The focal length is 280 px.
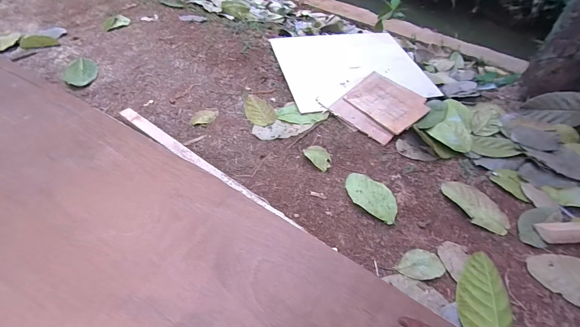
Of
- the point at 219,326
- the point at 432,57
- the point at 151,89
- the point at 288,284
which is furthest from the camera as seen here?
the point at 432,57

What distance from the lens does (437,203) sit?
31.99 inches

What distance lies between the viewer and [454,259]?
0.70 m

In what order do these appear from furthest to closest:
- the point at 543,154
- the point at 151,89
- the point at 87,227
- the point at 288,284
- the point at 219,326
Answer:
the point at 151,89 → the point at 543,154 → the point at 87,227 → the point at 288,284 → the point at 219,326

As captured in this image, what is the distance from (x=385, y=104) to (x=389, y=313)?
29.01 inches

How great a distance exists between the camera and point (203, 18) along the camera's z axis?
1526 mm

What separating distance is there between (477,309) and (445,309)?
63mm

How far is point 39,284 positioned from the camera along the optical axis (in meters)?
0.55

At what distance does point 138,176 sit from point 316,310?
529mm

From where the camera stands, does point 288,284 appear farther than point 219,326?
Yes

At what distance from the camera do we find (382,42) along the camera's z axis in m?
1.35

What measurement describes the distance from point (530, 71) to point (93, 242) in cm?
151.2

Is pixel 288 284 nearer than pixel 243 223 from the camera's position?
Yes

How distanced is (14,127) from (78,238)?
1.627ft

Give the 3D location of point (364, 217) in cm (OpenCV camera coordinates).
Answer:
(20.1, 14.5, 76.4)

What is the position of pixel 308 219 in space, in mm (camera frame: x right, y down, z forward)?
(49, 151, 764)

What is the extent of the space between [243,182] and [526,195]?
2.729ft

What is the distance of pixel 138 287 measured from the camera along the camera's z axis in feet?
1.80

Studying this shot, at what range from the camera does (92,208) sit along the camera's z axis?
0.66 meters

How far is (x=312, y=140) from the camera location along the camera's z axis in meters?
0.95

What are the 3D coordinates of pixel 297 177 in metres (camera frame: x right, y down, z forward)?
(0.023, 0.042, 0.846)

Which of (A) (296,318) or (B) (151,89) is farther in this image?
(B) (151,89)

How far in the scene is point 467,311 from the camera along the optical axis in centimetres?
61.5
